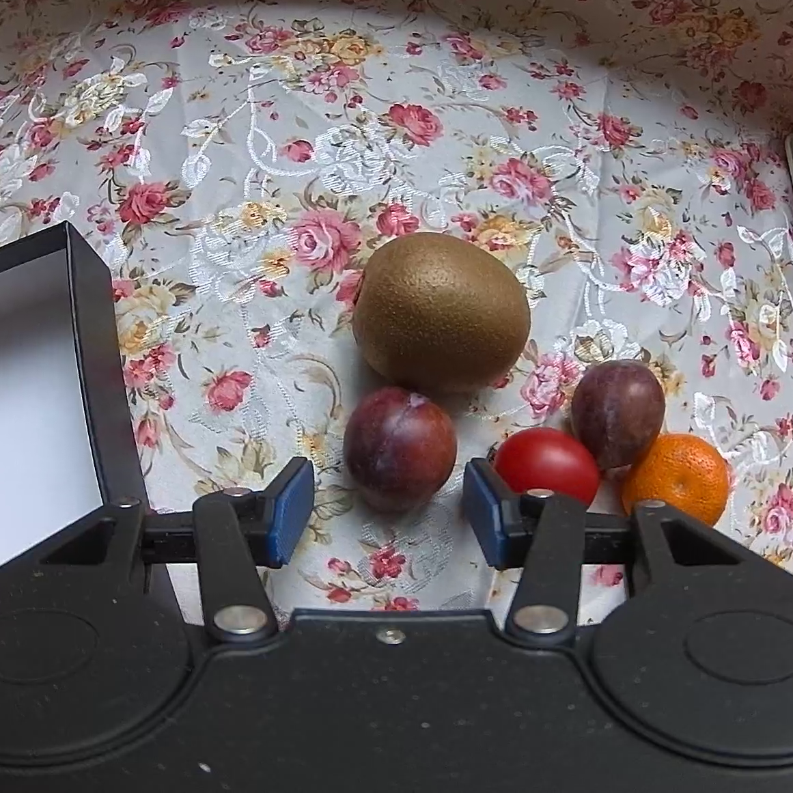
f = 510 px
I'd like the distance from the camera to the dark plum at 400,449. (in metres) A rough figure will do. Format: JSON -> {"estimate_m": 0.14}
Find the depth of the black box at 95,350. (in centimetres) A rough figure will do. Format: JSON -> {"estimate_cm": 13}
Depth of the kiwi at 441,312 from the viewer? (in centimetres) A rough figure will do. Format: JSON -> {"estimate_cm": 14}
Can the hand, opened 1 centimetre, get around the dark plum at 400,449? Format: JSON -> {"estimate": false}
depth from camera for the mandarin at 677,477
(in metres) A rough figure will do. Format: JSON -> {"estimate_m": 0.15}
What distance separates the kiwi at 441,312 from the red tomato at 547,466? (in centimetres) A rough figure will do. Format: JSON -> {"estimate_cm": 5}
